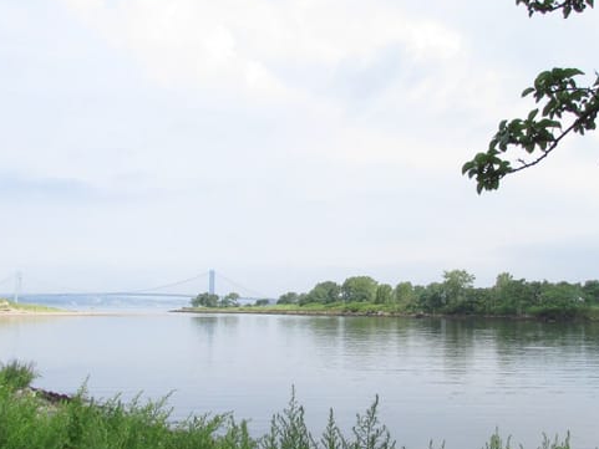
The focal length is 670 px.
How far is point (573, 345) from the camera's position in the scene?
192ft

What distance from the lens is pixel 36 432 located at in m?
7.99

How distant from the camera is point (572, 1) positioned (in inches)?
228

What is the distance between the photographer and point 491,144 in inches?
211

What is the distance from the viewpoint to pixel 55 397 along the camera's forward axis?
1985 cm

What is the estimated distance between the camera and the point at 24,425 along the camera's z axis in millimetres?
8092

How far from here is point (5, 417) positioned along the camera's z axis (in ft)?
27.4
